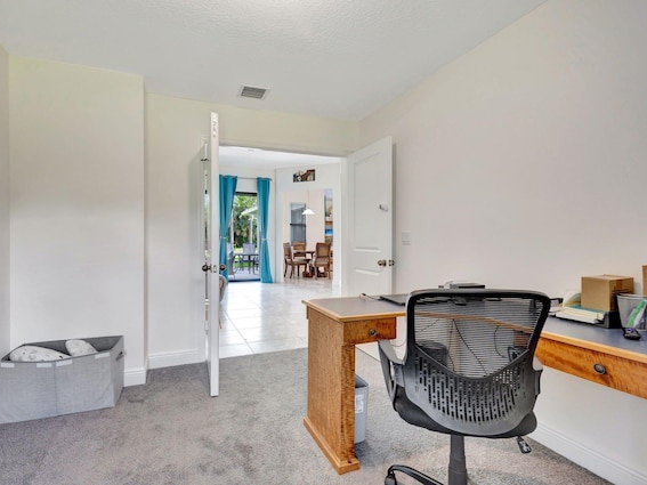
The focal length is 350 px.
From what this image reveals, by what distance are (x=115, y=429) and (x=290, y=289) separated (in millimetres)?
5627

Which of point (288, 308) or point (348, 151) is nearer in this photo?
point (348, 151)

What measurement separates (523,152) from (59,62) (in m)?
3.31

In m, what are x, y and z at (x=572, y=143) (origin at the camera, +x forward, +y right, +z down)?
(1.88, 1.31, -0.53)

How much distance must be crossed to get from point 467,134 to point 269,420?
2.39 m

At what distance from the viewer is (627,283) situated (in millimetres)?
1580

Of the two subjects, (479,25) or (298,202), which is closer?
(479,25)

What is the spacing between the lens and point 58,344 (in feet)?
8.16

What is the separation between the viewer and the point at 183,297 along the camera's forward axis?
3.19m

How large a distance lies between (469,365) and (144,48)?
108 inches

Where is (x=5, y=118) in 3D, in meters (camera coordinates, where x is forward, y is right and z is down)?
(2.35, -2.25, -0.88)

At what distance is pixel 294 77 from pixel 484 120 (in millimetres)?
1480

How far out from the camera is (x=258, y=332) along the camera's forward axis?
429 cm

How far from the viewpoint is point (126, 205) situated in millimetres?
2703

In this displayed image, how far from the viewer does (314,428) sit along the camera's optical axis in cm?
206

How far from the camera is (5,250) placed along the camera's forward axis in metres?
2.34

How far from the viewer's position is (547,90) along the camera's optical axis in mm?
1998

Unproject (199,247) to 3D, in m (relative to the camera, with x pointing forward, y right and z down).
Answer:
(3.22, -1.18, 0.04)

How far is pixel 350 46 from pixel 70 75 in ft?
6.96

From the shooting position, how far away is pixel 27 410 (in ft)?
7.09

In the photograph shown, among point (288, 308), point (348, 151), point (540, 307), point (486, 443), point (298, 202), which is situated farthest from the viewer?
point (298, 202)

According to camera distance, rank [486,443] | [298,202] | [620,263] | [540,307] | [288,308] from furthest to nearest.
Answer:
[298,202], [288,308], [486,443], [620,263], [540,307]
